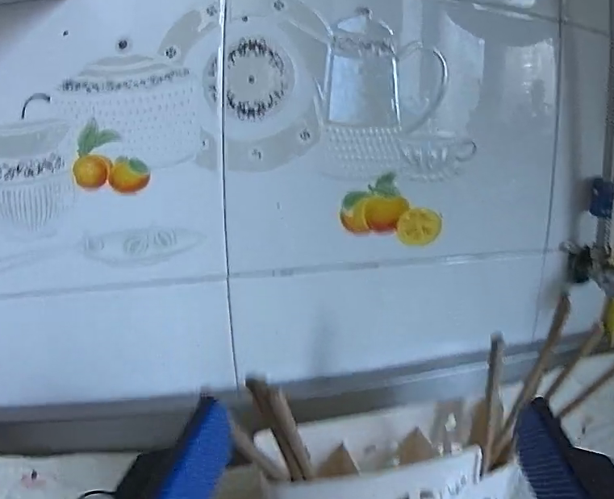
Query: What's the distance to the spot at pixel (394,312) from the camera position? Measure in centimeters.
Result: 47.2
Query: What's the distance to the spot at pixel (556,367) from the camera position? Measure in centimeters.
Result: 50.6
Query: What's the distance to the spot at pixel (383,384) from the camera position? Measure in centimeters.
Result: 46.8
